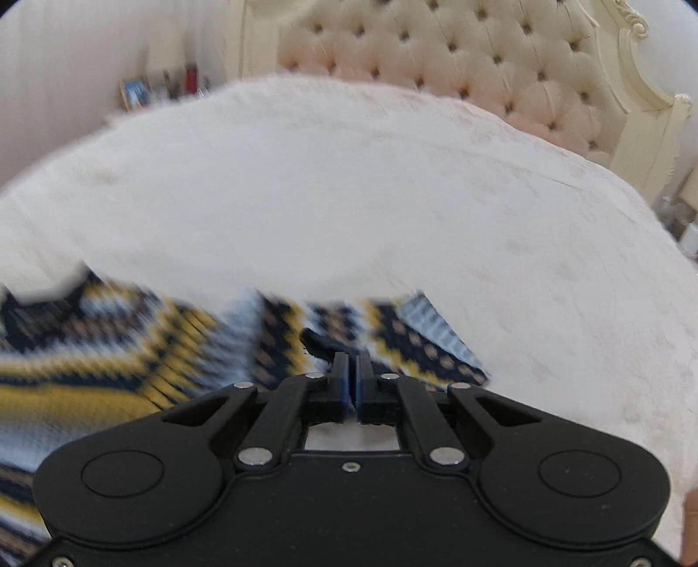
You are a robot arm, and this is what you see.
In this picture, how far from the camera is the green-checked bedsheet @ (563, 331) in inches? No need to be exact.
not in frame
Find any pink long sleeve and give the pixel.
no pink long sleeve in this image
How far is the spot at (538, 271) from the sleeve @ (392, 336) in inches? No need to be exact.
10
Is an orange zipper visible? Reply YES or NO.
NO
